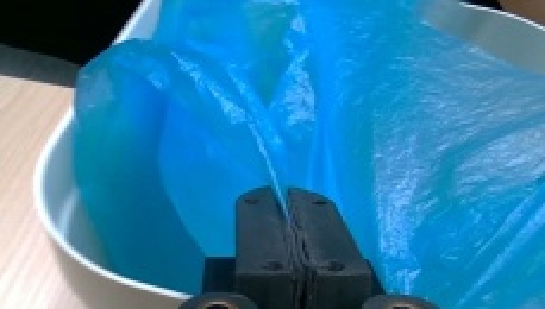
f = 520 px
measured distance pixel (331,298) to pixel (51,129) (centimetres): 56.5
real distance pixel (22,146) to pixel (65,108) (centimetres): 7.8
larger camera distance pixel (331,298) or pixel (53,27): pixel (53,27)
